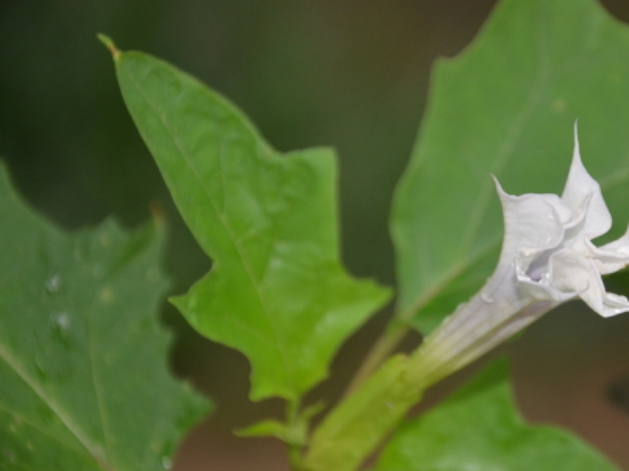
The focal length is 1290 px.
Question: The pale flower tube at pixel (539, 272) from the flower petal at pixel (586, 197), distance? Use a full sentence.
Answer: Measured in 3D, the distance from the pale flower tube at pixel (539, 272) to the flower petal at pixel (586, 197) is 1.8 cm.

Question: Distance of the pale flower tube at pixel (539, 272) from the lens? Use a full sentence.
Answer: From the lens, the pale flower tube at pixel (539, 272) is about 22.7 cm away.

